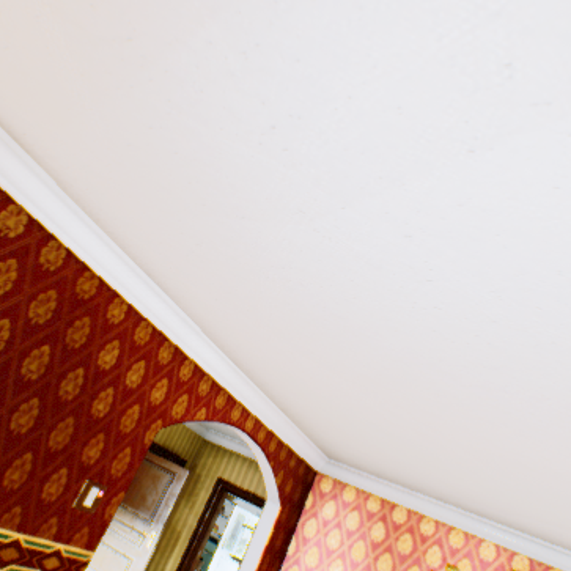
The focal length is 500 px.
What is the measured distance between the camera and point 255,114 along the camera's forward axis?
1821 millimetres

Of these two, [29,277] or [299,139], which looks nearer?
[299,139]

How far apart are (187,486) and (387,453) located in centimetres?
589

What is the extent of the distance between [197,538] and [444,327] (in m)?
8.52

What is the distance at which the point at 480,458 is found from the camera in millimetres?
4333

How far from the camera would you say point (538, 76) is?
132 cm

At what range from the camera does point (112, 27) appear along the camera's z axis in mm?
1719

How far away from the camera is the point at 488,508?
5.86m

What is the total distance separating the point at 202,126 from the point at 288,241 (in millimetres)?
749

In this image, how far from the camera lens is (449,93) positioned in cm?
145

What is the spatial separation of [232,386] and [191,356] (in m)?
0.80

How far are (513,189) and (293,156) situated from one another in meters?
0.77

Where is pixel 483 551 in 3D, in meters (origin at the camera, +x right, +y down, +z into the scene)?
(2.36, 3.20, 6.31)

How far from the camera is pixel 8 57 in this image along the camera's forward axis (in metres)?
2.10

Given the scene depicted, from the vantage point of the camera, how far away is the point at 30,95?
2.29m

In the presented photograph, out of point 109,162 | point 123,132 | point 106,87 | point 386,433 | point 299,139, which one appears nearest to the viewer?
point 299,139

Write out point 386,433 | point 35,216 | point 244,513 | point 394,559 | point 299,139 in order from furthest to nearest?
point 244,513
point 394,559
point 386,433
point 35,216
point 299,139

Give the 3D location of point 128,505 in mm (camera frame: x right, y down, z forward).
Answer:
(-2653, 3678, 8269)

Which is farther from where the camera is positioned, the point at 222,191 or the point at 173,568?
the point at 173,568

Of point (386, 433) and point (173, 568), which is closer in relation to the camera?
point (386, 433)

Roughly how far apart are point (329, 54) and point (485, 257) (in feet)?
3.32

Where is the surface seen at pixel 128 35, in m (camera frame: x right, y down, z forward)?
(-0.56, -0.88, 1.72)

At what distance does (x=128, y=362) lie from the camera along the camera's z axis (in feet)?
13.0
